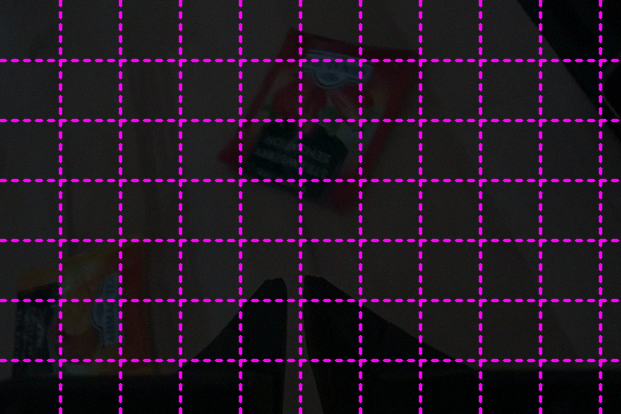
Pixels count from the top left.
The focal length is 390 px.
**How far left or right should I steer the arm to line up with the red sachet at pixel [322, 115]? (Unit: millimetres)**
Estimate: 18 mm to the right.

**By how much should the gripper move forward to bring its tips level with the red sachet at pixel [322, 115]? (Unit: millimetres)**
73 mm or so.

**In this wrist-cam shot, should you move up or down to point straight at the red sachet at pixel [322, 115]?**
Up, in the image.

